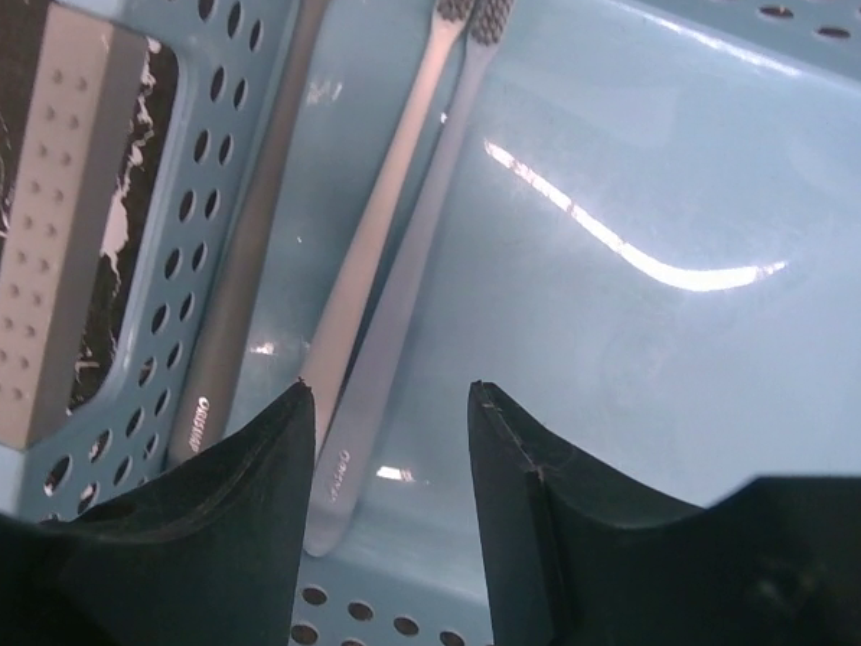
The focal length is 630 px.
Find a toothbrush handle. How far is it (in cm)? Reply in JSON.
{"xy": [342, 466], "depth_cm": 20.1}
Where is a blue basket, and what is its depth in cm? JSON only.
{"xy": [720, 277], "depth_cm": 18.5}
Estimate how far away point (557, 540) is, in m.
0.07
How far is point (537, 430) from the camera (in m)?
0.11
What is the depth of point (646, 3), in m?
0.17
